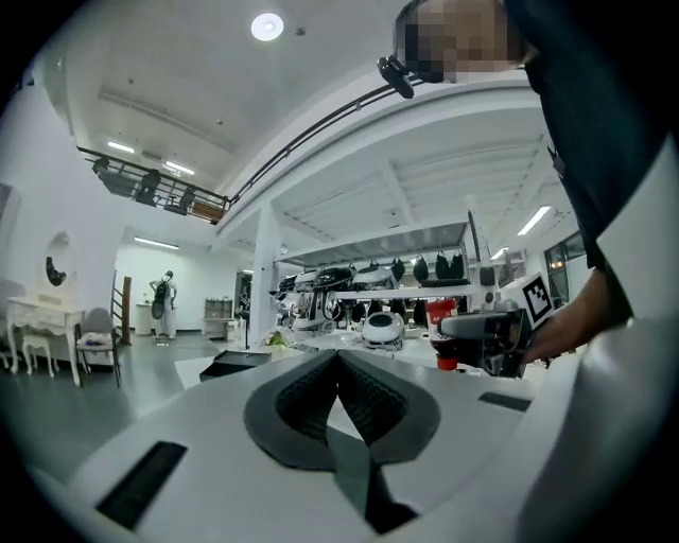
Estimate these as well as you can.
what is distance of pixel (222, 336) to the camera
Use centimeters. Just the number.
392.0
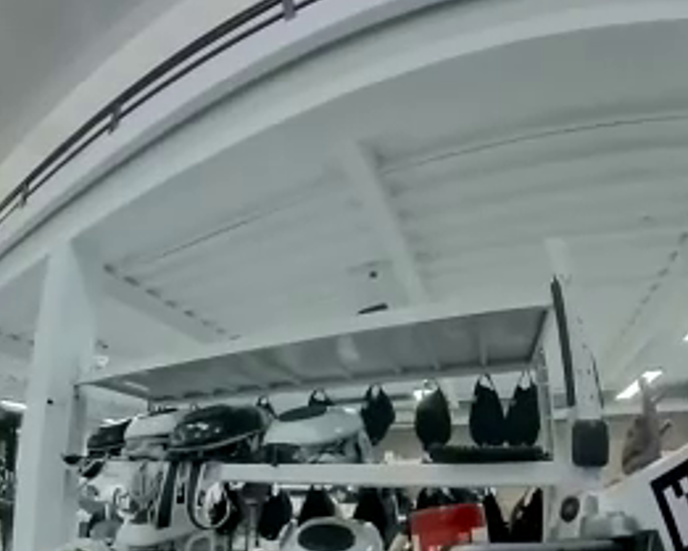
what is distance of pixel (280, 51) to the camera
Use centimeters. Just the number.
169.8
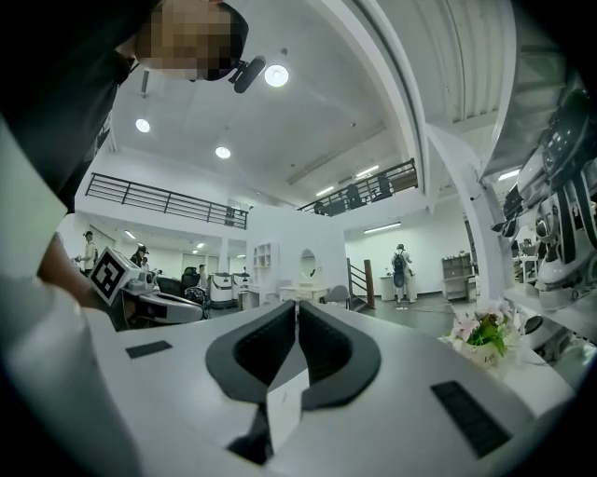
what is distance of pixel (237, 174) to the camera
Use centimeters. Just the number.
610.8
